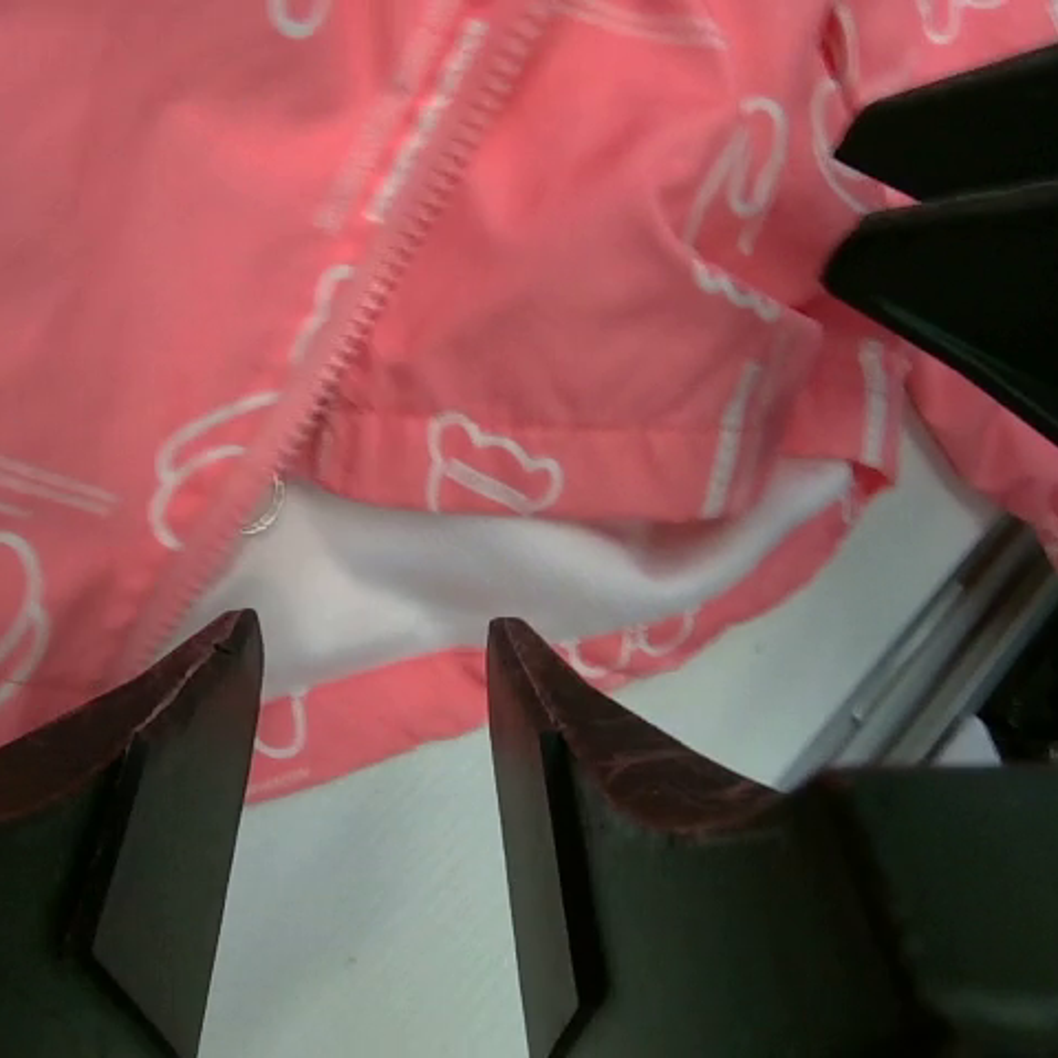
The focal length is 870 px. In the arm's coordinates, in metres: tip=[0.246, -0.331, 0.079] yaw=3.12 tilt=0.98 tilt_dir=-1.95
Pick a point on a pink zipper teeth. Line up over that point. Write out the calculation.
Pink zipper teeth: pixel (503, 65)
Going straight down, the gripper lands at: (272, 611)
Offset right in the picture ≈ 0.032 m
Offset up in the picture ≈ 0.110 m
Picture right, in the arm's axes = (cos(yaw), sin(yaw)) = (cos(3.12), sin(3.12)) = (-1.000, 0.022)
Picture up, in the arm's axes = (-sin(yaw), cos(yaw)) = (-0.022, -1.000)
Move = offset right × picture right + offset up × picture up = 0.032 × (-1.000, 0.022) + 0.110 × (-0.022, -1.000) = (-0.034, -0.109) m
New position = tip + move = (0.246, -0.331) + (-0.034, -0.109) = (0.212, -0.440) m
Distance to move = √((-0.034)² + (-0.109)²) = 0.114 m
Lined up already (within 0.02 m)? 0.114 ≥ 0.02, so no
